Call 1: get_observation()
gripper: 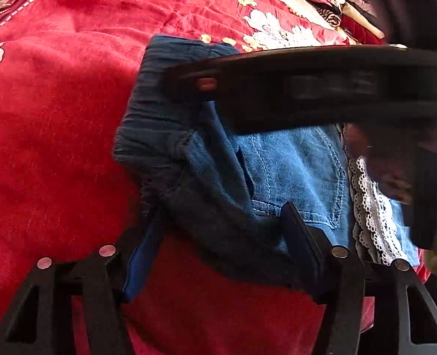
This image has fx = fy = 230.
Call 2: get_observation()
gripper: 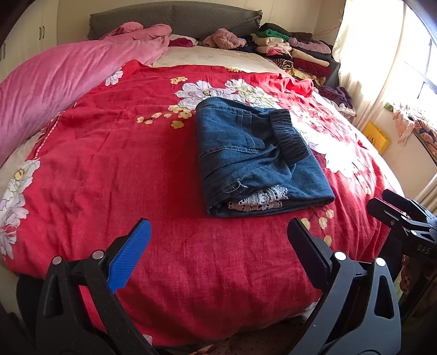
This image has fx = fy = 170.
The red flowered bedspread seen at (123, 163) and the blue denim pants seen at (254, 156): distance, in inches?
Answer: 6.8
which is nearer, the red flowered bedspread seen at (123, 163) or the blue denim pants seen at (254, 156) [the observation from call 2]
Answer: blue denim pants
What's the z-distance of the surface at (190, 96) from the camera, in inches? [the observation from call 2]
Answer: 13.8
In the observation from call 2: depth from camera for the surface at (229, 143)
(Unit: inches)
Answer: 7.5
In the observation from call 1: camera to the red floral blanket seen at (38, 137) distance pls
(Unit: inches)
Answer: 4.0
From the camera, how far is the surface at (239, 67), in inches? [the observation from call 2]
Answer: 30.4
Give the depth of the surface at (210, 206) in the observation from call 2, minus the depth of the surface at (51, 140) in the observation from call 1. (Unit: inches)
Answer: 2.2
